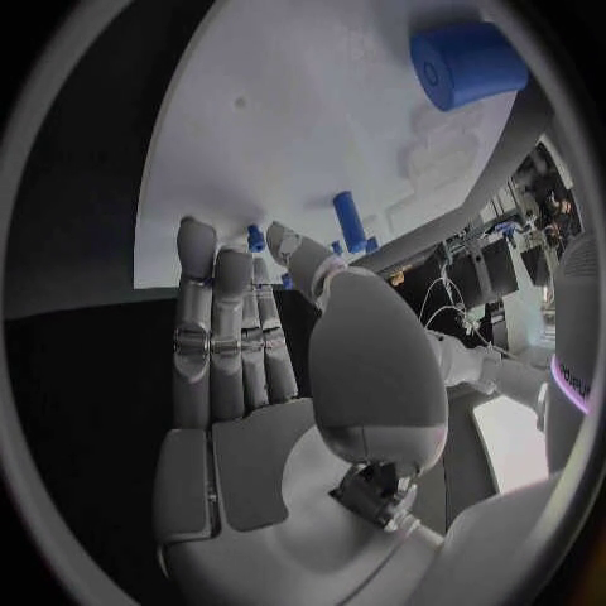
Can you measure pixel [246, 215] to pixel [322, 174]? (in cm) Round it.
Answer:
about 6 centimeters
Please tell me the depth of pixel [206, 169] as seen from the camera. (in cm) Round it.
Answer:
about 6 centimeters
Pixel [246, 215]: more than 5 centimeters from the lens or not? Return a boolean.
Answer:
true
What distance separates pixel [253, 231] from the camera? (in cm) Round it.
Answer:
about 12 centimeters
